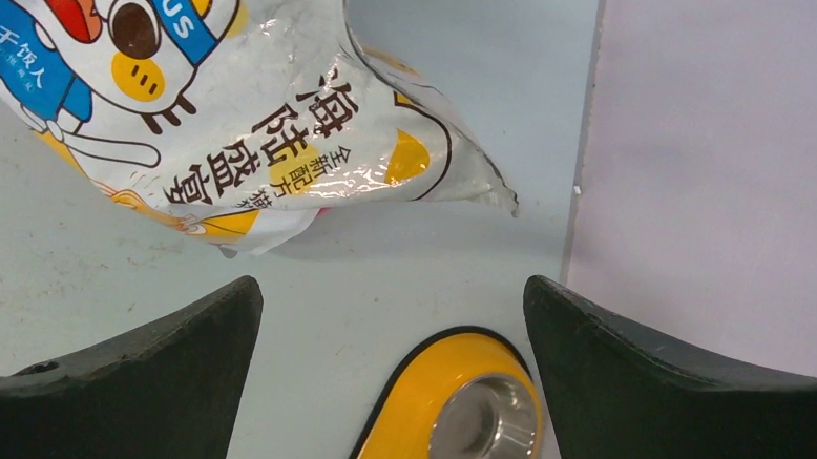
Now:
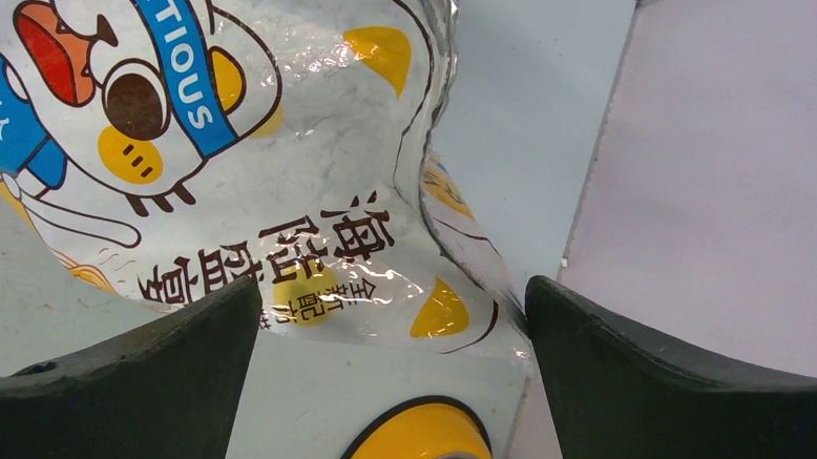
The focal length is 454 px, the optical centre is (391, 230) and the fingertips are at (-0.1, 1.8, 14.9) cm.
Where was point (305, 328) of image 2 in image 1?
[299, 197]
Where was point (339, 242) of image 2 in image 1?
[316, 120]
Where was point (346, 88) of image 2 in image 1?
out of view
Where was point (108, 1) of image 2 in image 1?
out of view
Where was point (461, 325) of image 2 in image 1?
[424, 165]
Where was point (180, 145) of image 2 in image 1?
[173, 57]
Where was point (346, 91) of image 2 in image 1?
out of view
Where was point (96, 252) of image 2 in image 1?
[128, 177]
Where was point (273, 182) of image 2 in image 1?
[253, 76]
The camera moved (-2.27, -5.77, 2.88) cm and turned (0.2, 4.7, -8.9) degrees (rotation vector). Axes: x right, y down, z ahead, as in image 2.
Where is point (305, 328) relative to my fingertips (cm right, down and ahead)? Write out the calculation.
Match in image 1: (299, 197)
Lens distortion: small
Corrected for the turn = (299, 197) rotated by (-0.2, -4.7, 8.9) degrees = (266, 181)
Shift in y = 181 - 328 = -147 px
Pixels from centre = 181 - 230 = -49 px
Depth = (focal length * move down - pixels from centre * move ahead) / shift = (454 * (-5.77) - (-49) * 2.88) / (-147) = (-2619.58 - (-141.12)) / (-147) = -2478.46 / (-147) = 16.9 cm
Right of the camera = (x - centre x) * depth / focal length = (305 - 391) * 16.9 / 454 = -3.2 cm
Down from the camera = (y - centre y) * depth / focal length = (328 - 230) * 16.9 / 454 = 3.6 cm
From the fingertips = (right, down, depth) - fingertips = (-3.2, 3.6, 16.9) - (-0.1, 1.8, 14.9) = (-3.1, 1.8, 2.0) cm
Between the fingers? no
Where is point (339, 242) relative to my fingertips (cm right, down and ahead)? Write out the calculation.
Match in image 1: (316, 120)
Lens distortion: small
Corrected for the turn = (316, 120) rotated by (-0.2, -4.7, 8.9) degrees = (296, 107)
Shift in y = 107 - 242 = -135 px
Pixels from centre = 107 - 230 = -123 px
Depth = (focal length * move down - pixels from centre * move ahead) / shift = (454 * (-5.77) - (-123) * 2.88) / (-135) = (-2619.58 - (-354.24)) / (-135) = -2265.34 / (-135) = 16.8 cm
Right of the camera = (x - centre x) * depth / focal length = (339 - 391) * 16.8 / 454 = -1.9 cm
Down from the camera = (y - centre y) * depth / focal length = (242 - 230) * 16.8 / 454 = 0.4 cm
From the fingertips = (right, down, depth) - fingertips = (-1.9, 0.4, 16.8) - (-0.1, 1.8, 14.9) = (-1.8, -1.4, 1.9) cm
Between the fingers? no
